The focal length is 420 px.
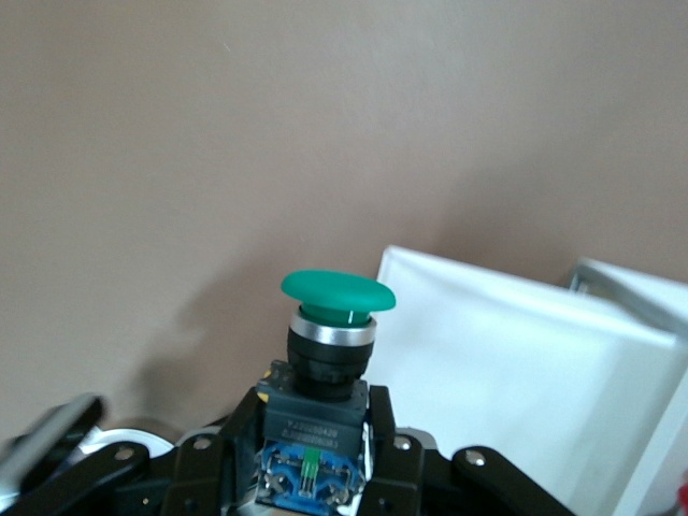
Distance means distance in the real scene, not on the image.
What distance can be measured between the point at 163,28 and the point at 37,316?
1.019 feet

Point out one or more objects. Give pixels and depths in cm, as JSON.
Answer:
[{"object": "green-capped button", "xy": [335, 323], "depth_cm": 13.5}]

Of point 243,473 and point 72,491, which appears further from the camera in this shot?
point 243,473

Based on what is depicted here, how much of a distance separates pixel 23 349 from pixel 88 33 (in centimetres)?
32.3

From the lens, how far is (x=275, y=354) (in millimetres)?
400

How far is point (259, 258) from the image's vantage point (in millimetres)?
376

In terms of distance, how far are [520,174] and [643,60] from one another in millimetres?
114

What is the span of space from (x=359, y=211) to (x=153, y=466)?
270mm

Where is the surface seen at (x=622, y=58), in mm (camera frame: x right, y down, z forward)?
(203, -148, 302)

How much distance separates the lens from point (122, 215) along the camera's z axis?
0.381 m

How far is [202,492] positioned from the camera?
90 mm

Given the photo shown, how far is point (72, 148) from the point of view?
14.57 inches

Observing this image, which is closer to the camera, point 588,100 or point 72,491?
point 72,491

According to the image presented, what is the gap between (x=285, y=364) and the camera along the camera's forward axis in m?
0.153

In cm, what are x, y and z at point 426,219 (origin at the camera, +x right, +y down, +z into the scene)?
(6.7, -3.3, 35.0)

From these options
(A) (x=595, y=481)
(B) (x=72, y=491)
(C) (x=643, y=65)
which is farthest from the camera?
(C) (x=643, y=65)

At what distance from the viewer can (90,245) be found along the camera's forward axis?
39.3 cm

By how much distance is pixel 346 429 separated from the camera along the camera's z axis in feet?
0.428
